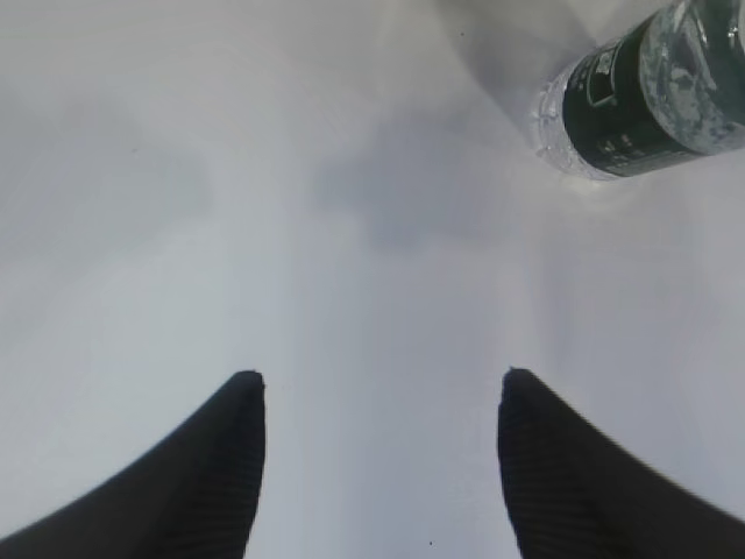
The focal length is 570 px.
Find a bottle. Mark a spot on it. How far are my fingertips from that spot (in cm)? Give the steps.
Where the fingertips would meet: at (383, 411), depth ≈ 12.0 cm
Bottle: at (653, 101), depth ≈ 19.0 cm
Forward = object depth − fingertip depth = 19.0 − 12.0 = 7.0 cm
Right of the fingertips ≈ 9.0 cm
Down from the fingertips ≈ -8.4 cm
Total distance = √(forward² + right² + down²) = √(7.0² + 9.0² + (-8.4)²) = 14.2 cm
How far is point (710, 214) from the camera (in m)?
0.286
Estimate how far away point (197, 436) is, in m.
0.090
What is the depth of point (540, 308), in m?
0.270
